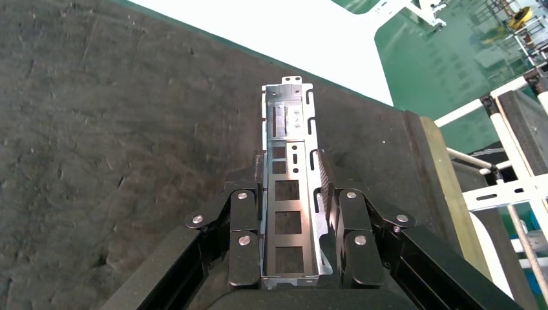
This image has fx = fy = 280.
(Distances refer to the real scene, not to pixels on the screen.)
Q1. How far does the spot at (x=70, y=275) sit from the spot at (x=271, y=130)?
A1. 126 mm

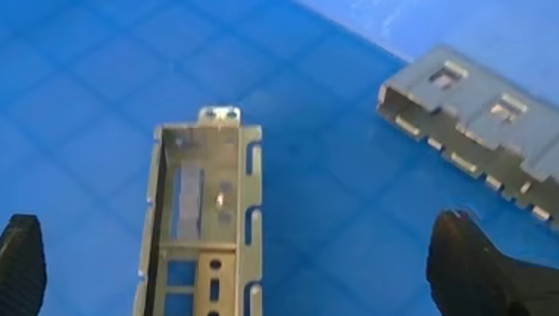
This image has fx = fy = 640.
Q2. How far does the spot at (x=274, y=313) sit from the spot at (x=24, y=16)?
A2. 174 mm

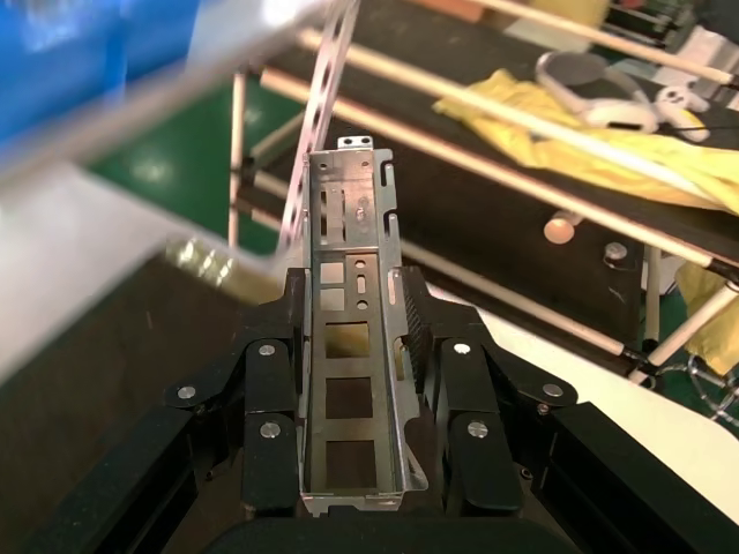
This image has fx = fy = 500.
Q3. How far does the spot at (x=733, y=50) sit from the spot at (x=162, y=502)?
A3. 1916 mm

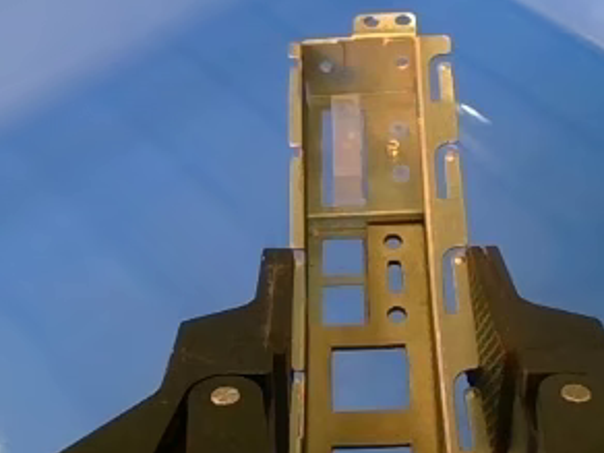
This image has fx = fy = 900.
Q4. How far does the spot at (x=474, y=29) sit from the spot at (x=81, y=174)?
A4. 139 mm

